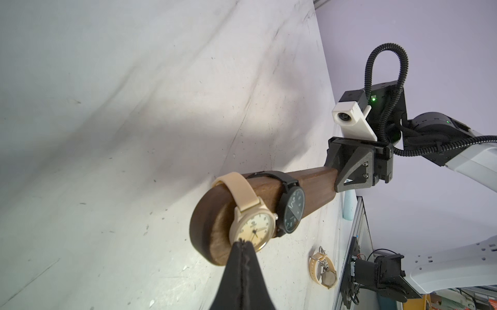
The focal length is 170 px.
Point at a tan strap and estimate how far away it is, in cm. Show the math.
Location: (244, 195)
Edges: (221, 176), (254, 205)
Apparent size = √((254 - 221)² + (205 - 176)²) = 44 px
Physical size ≈ 3.0 cm
Distance from the camera = focal length × physical size / apparent size = 170 × 3.0 / 44 = 11.6 cm
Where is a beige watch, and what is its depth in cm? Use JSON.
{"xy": [254, 223], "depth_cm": 10.6}
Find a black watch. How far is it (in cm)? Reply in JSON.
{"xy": [290, 206], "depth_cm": 14.7}
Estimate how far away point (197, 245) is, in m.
0.11
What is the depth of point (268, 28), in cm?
33.5
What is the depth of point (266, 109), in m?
0.30
